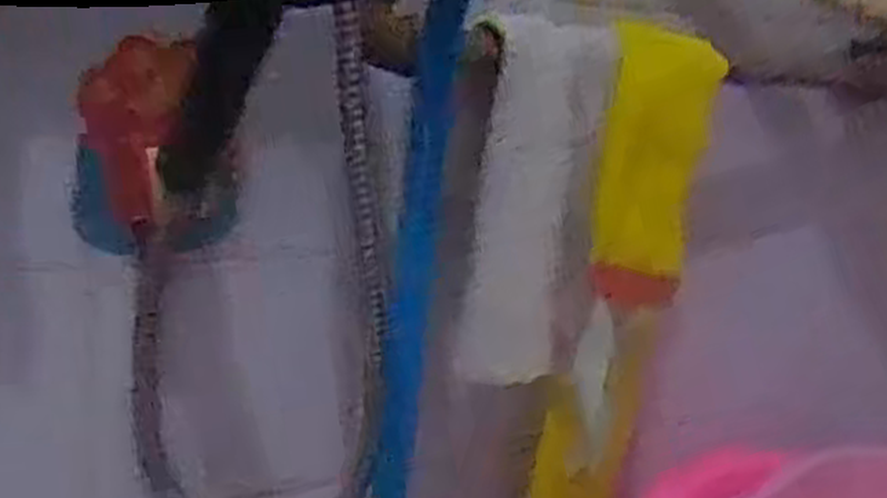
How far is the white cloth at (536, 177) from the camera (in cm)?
56.4
